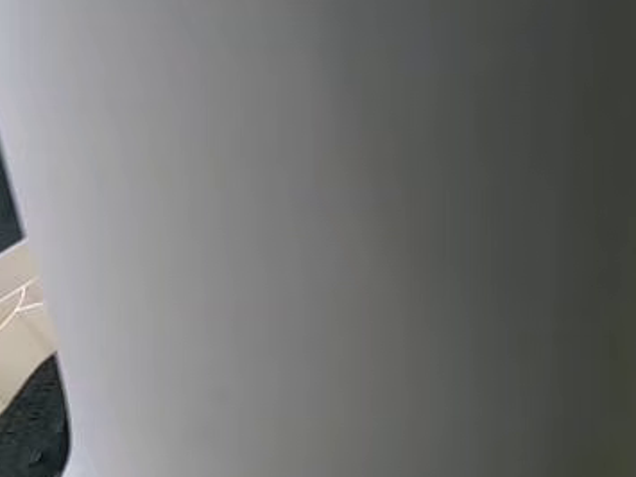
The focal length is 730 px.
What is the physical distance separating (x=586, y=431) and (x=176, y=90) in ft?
0.14

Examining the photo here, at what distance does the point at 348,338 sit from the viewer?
54 millimetres

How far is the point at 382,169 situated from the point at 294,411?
2.0 centimetres

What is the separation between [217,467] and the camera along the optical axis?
58 millimetres

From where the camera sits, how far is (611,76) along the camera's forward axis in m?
0.05

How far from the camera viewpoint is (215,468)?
0.06 meters

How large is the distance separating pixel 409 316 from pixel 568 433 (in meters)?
0.02

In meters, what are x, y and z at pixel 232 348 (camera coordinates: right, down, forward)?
(-0.006, 0.008, 0.055)

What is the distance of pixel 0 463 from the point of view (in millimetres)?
69

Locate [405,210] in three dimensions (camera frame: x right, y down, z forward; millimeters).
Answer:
(6, -2, 51)

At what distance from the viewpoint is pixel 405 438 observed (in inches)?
2.22

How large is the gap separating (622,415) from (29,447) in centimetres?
5.5

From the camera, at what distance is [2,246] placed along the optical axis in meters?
0.46

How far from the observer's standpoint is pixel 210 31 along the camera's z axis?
47mm

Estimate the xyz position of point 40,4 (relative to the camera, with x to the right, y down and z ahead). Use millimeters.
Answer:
(-19, -16, 50)

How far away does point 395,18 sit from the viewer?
4.7 centimetres
